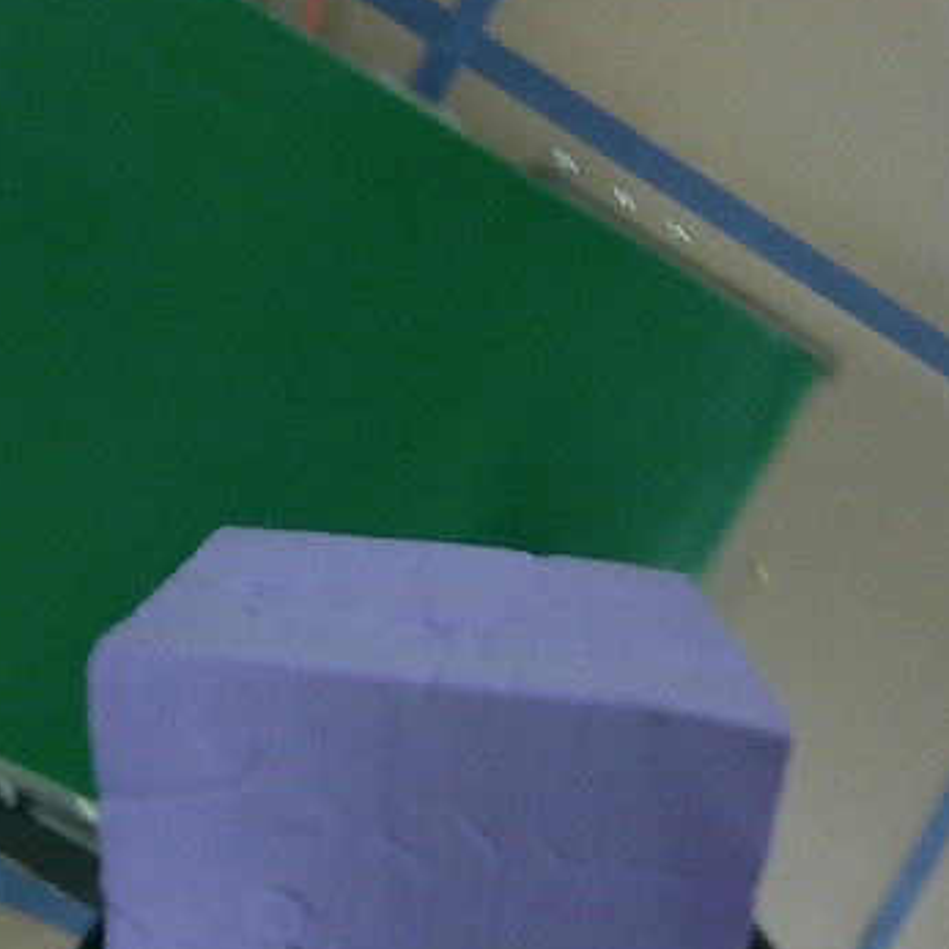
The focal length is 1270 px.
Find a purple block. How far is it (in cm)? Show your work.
Location: (437, 799)
Edge pixels: (102, 814), (772, 814)
Size in pixels = 772 - 102 = 670 px
Real size ≈ 5.7 cm
Distance from the camera = focal length · real size / size in pixels = 1270 · 5.7 / 670 = 10.8 cm
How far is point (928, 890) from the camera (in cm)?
35.9
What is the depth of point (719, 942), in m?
0.109
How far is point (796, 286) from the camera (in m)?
0.333
